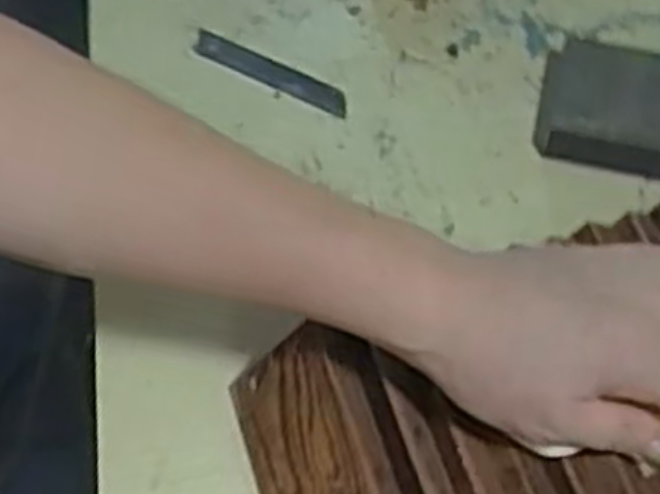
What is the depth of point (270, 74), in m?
0.602
